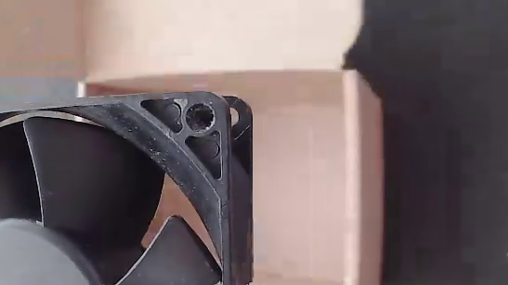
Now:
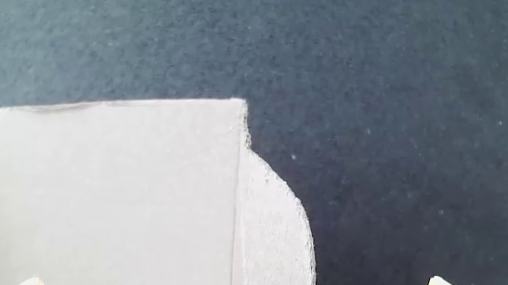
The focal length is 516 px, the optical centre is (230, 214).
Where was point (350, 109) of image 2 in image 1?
out of view
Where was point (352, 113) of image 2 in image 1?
out of view
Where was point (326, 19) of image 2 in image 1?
out of view
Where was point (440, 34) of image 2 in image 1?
out of view
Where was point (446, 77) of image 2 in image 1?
out of view
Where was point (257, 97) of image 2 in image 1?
out of view
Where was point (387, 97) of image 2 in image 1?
out of view
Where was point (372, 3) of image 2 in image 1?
out of view
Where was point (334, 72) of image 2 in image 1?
out of view
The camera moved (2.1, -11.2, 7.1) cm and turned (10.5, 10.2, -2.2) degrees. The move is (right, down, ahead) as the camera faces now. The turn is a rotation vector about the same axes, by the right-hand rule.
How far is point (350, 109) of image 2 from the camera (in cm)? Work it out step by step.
Match in image 1: out of view, so can't triangulate
Depth ≈ 28.3 cm
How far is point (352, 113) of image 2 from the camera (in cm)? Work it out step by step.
Match in image 1: out of view, so can't triangulate
Depth ≈ 28.2 cm
